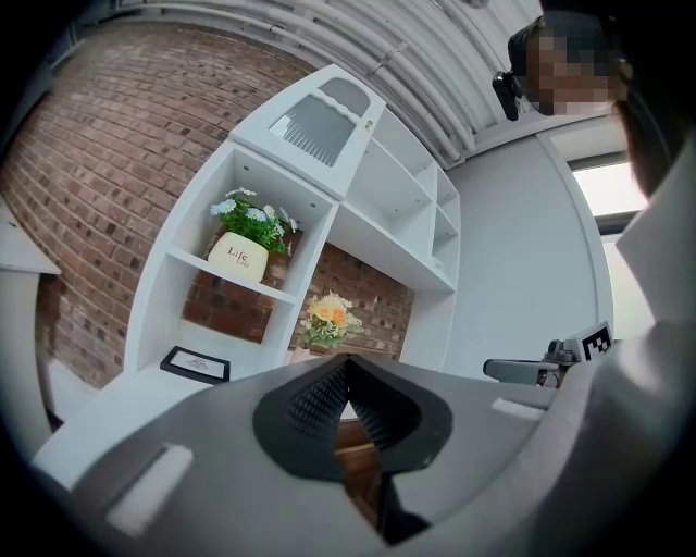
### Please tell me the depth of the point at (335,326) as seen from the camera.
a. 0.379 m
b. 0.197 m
a. 0.379 m

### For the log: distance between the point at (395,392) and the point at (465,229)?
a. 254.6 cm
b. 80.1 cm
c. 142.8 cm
c. 142.8 cm

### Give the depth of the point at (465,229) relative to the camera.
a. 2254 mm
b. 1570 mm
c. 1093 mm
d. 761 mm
c. 1093 mm

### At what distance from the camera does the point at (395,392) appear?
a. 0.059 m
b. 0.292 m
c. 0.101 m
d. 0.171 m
a. 0.059 m

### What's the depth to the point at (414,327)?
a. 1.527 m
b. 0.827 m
b. 0.827 m

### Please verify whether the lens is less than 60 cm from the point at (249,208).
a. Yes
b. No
a. Yes

